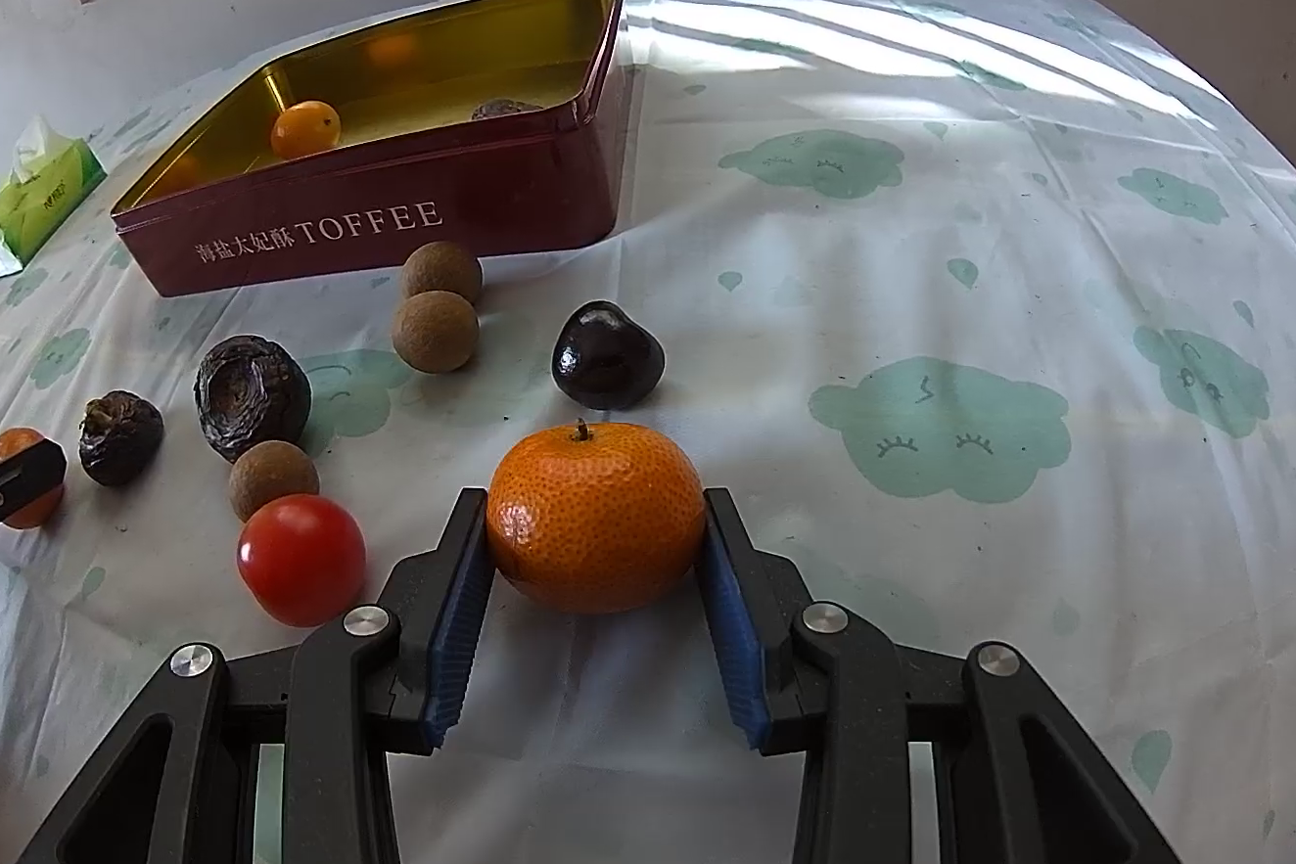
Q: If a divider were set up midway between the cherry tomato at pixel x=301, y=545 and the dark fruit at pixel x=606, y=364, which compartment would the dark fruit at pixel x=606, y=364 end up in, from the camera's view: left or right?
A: right
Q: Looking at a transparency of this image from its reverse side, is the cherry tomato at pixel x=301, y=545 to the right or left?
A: right
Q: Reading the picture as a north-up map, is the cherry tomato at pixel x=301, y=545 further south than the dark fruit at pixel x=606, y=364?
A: yes
